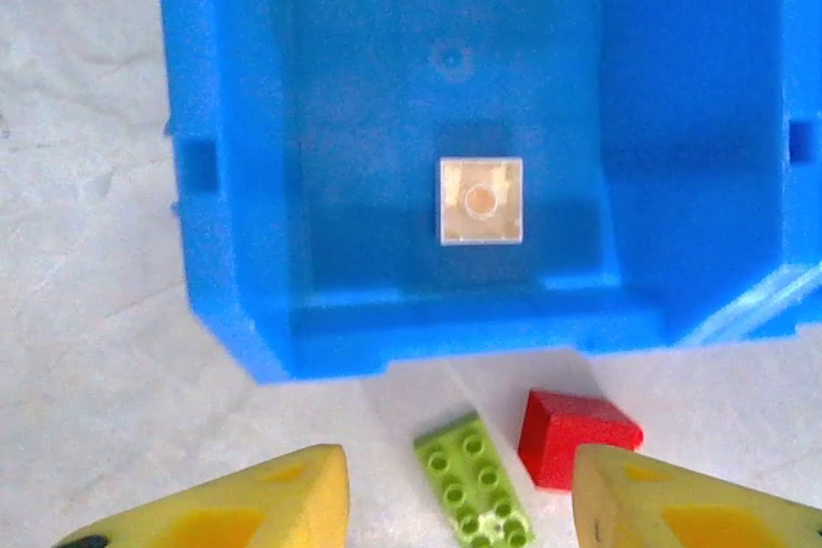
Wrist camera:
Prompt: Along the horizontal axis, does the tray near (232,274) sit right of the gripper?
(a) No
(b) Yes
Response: a

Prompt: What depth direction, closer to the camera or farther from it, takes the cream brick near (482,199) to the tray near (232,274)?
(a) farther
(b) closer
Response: b

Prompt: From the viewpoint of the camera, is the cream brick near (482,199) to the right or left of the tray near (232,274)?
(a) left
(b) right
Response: b

